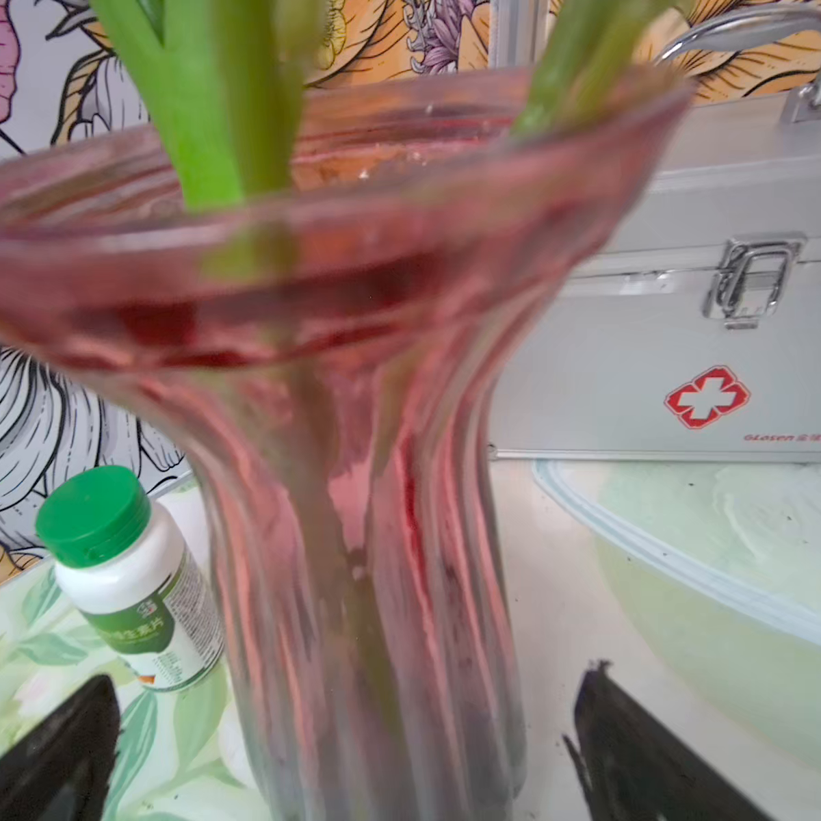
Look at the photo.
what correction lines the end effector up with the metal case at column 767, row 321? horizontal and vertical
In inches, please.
You'd go 8.1 inches to the right and 1.2 inches up.
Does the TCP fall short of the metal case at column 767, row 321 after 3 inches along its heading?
Yes
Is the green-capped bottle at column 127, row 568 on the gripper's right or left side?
left
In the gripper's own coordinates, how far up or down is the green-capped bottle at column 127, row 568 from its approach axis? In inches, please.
The up/down move of the end effector in its own frame that lines it up with the green-capped bottle at column 127, row 568 is 1.5 inches down.
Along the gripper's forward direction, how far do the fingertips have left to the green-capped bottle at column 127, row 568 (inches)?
The green-capped bottle at column 127, row 568: 3.0 inches.
